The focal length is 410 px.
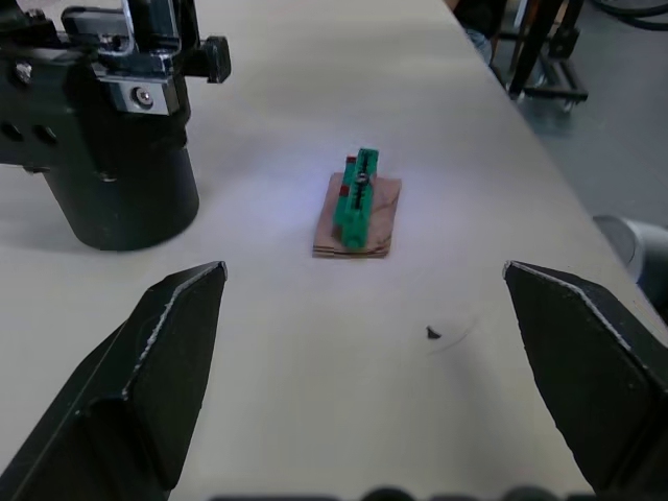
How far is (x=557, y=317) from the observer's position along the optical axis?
0.262 ft

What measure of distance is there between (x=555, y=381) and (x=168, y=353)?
7.2 centimetres

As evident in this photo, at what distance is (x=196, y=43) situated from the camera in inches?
4.33

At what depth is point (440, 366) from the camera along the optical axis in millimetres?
112

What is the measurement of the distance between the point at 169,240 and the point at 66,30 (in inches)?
2.73

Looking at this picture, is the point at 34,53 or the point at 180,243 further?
the point at 180,243

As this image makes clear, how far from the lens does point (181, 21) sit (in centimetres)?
10.3

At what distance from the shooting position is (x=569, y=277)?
0.08 m

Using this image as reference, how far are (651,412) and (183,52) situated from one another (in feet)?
0.40

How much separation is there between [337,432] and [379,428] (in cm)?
1.0

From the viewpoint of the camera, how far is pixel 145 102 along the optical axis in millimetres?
105

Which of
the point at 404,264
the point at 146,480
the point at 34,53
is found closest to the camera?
the point at 146,480

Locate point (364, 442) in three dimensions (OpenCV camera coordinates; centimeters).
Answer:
(0.7, 4.6, 9.6)

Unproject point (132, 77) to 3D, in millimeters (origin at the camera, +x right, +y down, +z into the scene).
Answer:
(-50, -42, 102)

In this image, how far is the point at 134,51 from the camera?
10.1cm

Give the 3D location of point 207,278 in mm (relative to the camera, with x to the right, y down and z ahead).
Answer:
(-27, 7, 89)

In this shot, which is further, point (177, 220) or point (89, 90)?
point (177, 220)

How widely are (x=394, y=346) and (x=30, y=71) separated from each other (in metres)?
0.11

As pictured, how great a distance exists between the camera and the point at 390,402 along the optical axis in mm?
103

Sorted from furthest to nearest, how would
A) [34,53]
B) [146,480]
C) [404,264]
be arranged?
[404,264], [34,53], [146,480]

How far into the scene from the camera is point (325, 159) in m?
0.19

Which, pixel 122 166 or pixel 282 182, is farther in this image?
pixel 282 182

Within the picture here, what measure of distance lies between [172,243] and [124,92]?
0.189ft
